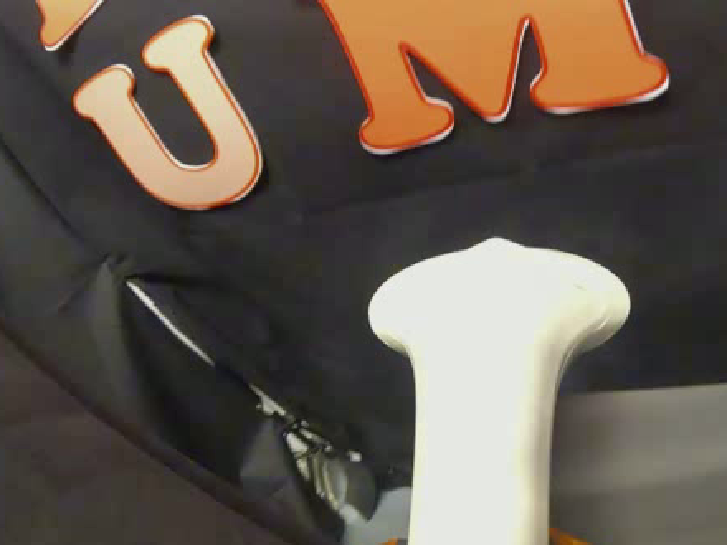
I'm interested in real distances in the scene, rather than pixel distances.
The point at [278, 308] lies at a distance from the point at [627, 106] of about 0.782 m.
Given the point at [169, 322] and the point at [359, 27], the farther one from the lens is the point at [169, 322].
The point at [278, 308] sits 1.104 m from the camera.
Seen from the camera, the point at [627, 106] lies at a depth of 0.601 m.
Looking at the point at [521, 18] and the point at [270, 235], the one further back is the point at [270, 235].
